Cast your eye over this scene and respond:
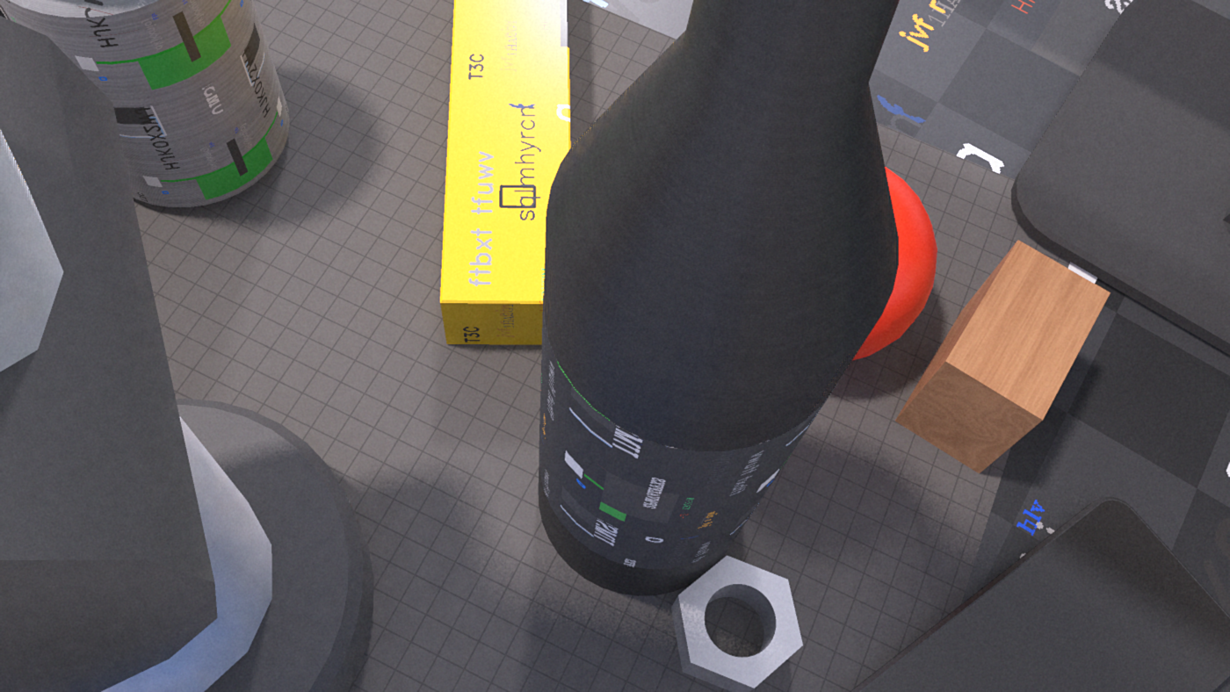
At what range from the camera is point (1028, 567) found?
382 mm

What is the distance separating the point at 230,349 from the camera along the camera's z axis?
1.329ft

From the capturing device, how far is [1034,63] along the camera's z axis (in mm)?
499

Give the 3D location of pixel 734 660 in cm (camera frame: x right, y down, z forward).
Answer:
(3.9, 10.4, 34.8)

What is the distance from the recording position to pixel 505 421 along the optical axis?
0.401 m

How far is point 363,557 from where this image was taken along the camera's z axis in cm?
34.5

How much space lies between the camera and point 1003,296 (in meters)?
0.376

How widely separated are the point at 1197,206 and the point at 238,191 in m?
0.406

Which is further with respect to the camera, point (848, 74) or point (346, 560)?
point (346, 560)

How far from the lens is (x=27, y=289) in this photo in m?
0.160

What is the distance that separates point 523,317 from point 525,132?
7.7 cm

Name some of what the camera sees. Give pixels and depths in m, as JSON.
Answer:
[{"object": "nut", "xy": [762, 599], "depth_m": 0.363}]

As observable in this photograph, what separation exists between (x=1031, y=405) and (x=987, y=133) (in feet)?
0.558

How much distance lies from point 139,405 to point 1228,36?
517mm

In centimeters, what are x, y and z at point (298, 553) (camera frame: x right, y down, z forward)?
(-10.2, 6.7, 33.8)

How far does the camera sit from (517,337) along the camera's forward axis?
0.409 meters

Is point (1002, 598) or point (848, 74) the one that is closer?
point (848, 74)

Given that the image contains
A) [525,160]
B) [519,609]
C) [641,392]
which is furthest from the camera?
[525,160]
